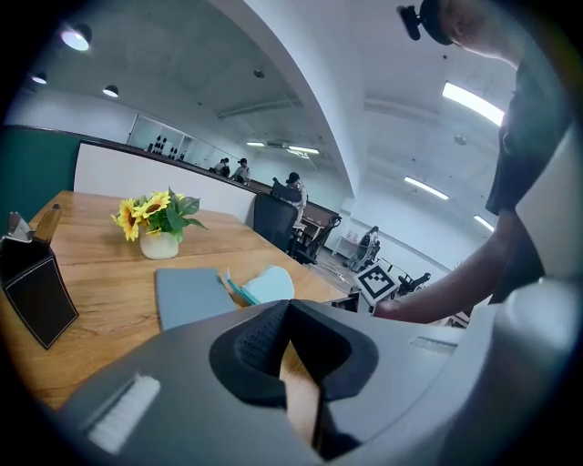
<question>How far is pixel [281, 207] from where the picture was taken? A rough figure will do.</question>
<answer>124 cm.</answer>
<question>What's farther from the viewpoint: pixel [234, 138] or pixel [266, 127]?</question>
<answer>Pixel [234, 138].</answer>
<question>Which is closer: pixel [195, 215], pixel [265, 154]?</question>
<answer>Pixel [195, 215].</answer>
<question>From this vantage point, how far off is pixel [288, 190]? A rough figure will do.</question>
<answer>121 cm.</answer>
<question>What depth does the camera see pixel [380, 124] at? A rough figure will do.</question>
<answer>207 cm.</answer>
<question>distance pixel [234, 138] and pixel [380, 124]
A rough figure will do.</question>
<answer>558 cm.</answer>
